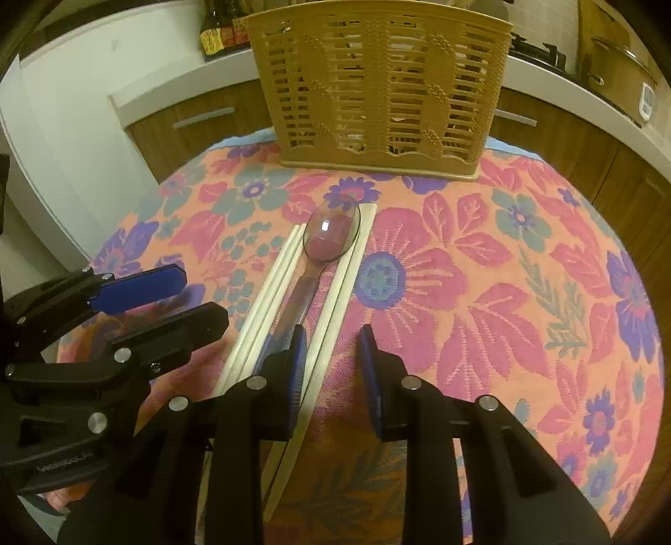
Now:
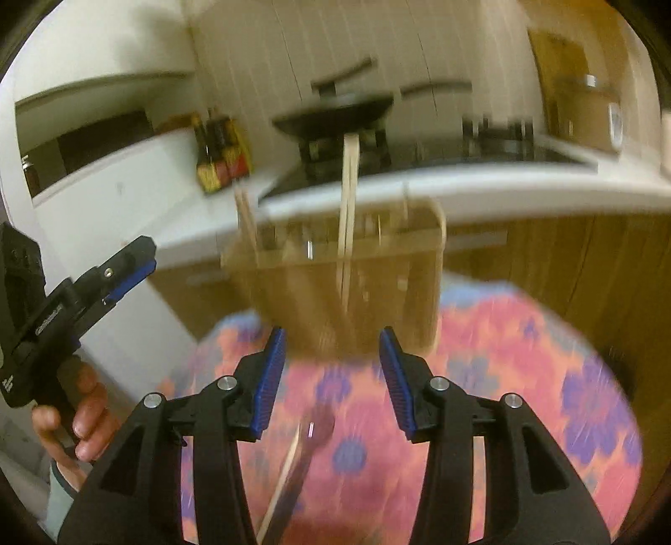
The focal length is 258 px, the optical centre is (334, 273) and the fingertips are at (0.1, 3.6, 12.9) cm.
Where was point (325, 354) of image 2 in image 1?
[343, 159]
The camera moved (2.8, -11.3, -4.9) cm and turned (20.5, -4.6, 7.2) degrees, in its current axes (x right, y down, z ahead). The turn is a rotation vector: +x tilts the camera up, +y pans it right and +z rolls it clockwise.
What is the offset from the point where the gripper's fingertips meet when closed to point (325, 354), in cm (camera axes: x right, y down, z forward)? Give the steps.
Match in image 1: (343, 159)
Lens distortion: too large to triangulate
Depth by eye: about 27.2 cm
Right of the camera: about -1.0 cm
Down from the camera: about 8.9 cm
Offset = (right, down, depth) - fingertips = (-1.0, 8.9, 27.2) - (0.1, 3.6, 12.9) = (-1.1, 5.3, 14.3) cm
Would the fingertips close on that exact spot? no
